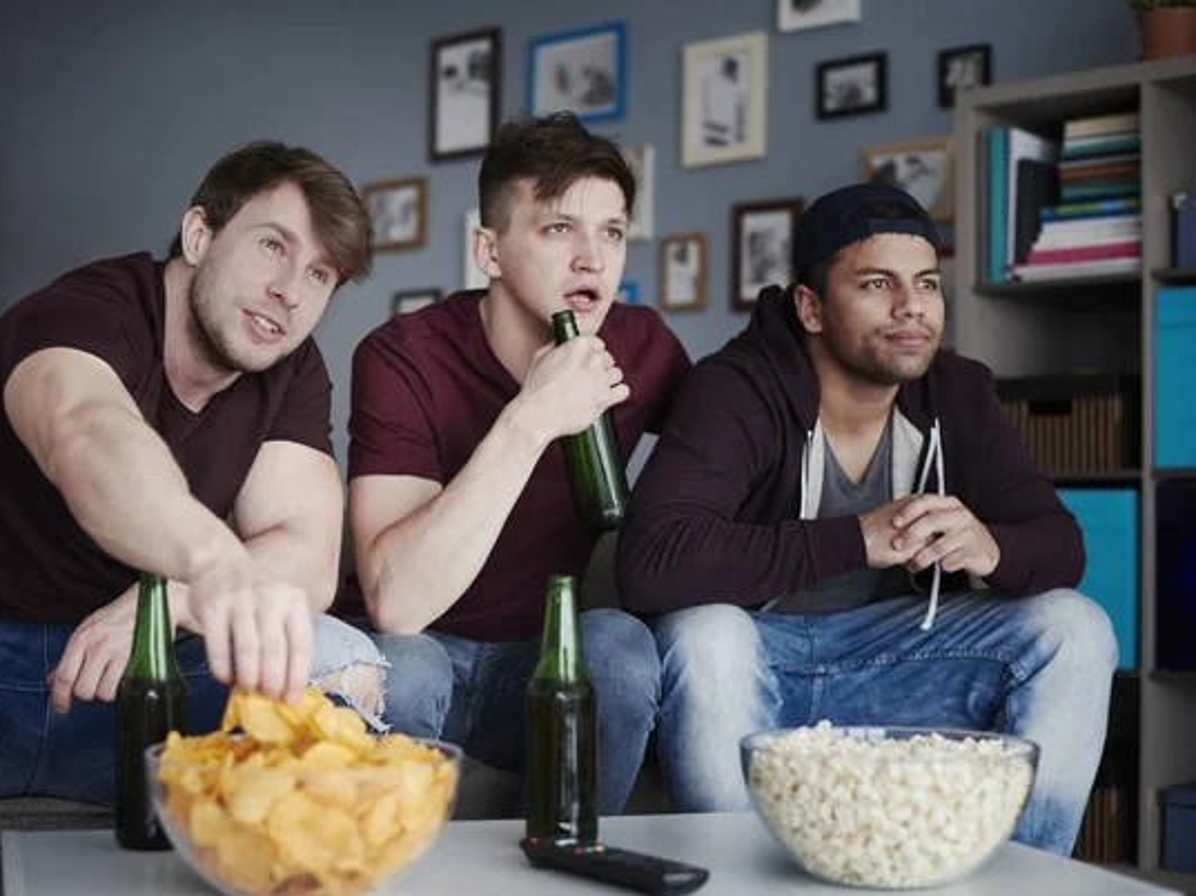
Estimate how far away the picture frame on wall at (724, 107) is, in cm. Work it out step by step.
Endpoints: (723, 36), (723, 164)
Actual size ≈ 35.0 cm
Size in pixels = 164 − 36 = 128 px
Focal length ≈ 1570 px
Distance = focal length × actual size ÷ size in pixels = 1570 × 35.0 ÷ 128 = 429.3 cm
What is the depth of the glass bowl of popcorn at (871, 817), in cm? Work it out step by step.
Endpoints: (743, 770), (1033, 783)
Actual size ≈ 22.9 cm
Size in pixels = √((1033 − 743)² + (783 − 770)²) = 290 px
Distance = focal length × actual size ÷ size in pixels = 1570 × 22.9 ÷ 290 = 124.0 cm
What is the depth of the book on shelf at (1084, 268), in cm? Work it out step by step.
Endpoints: (1013, 274), (1138, 265)
Actual size ≈ 26.8 cm
Size in pixels = √((1138 − 1013)² + (274 − 265)²) = 125 px
Distance = focal length × actual size ÷ size in pixels = 1570 × 26.8 ÷ 125 = 336.6 cm
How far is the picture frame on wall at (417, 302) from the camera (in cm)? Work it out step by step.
Endpoints: (391, 303), (443, 296)
Actual size ≈ 16.7 cm
Size in pixels = √((443 − 391)² + (303 − 296)²) = 52 px
Distance = focal length × actual size ÷ size in pixels = 1570 × 16.7 ÷ 52 = 504.2 cm
